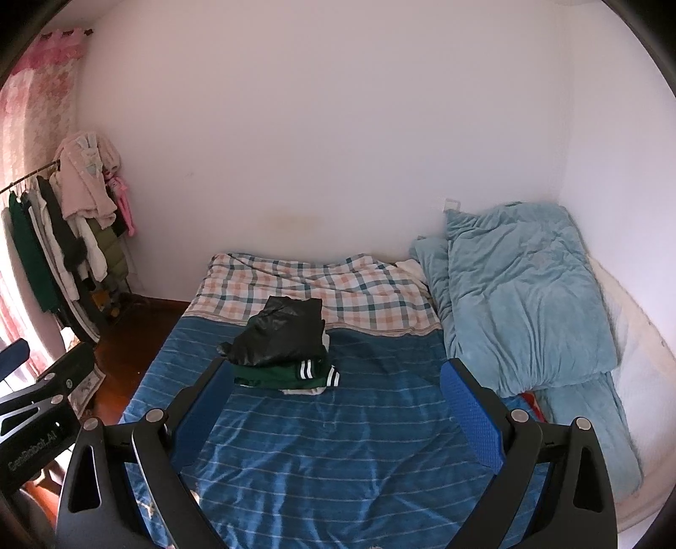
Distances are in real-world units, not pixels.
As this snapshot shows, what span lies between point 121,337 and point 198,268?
2.965 feet

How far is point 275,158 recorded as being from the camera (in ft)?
4.028

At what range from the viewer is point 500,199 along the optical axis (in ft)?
4.361

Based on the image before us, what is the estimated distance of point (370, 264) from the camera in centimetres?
150.8

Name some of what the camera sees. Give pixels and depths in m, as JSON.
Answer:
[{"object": "light blue duvet", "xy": [520, 296], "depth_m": 1.002}, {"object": "black garment", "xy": [281, 338], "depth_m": 0.832}]

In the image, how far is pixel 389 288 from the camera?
1351mm

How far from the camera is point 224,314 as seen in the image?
116.1 centimetres

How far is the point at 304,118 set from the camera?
1.094 metres

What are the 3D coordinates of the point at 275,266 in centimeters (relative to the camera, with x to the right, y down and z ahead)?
(-39.7, -11.4, 153.9)

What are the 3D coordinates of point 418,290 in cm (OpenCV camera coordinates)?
(41.6, 3.0, 134.9)

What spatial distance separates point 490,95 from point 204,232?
1.891m

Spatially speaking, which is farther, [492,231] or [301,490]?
[492,231]

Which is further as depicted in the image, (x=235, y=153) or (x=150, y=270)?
(x=150, y=270)

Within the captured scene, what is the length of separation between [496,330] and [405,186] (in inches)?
34.64

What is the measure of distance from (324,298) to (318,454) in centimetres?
78.8

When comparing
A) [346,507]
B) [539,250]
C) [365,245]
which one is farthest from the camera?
[365,245]

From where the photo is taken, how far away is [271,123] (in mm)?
1104

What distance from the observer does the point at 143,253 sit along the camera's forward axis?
5.090ft
